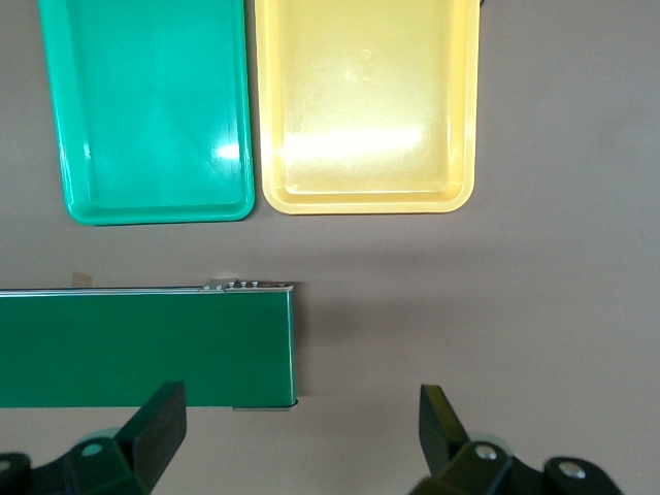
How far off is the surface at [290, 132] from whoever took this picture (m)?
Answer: 0.519 m
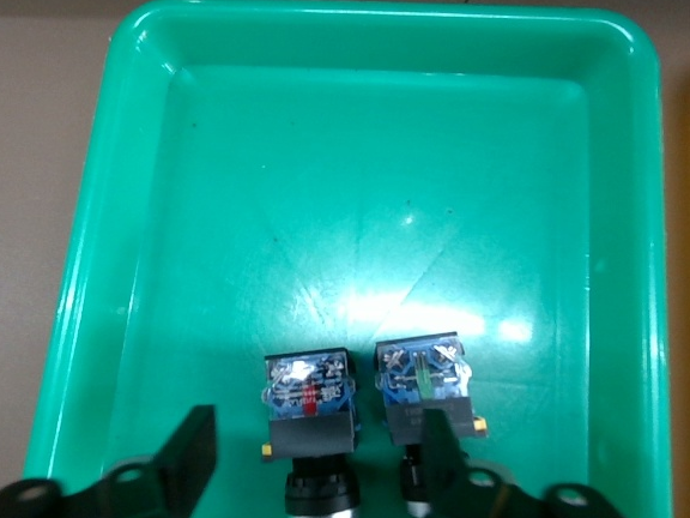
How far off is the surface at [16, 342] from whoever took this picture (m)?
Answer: 0.223 m
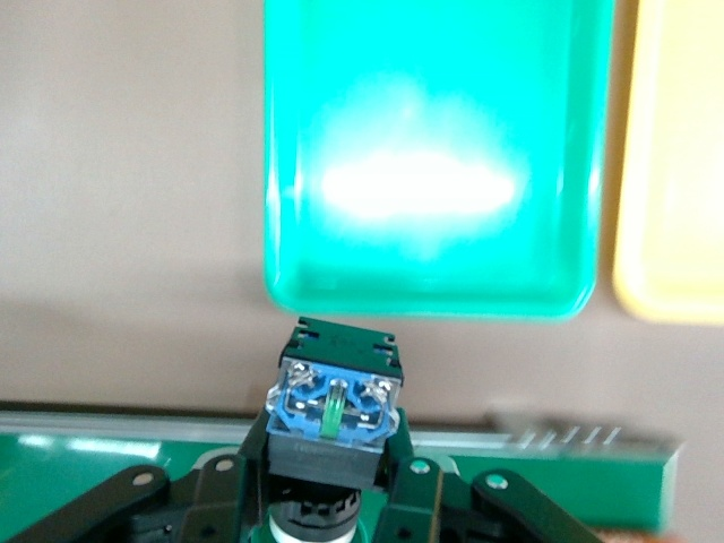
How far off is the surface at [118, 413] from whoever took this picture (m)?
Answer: 0.377 m
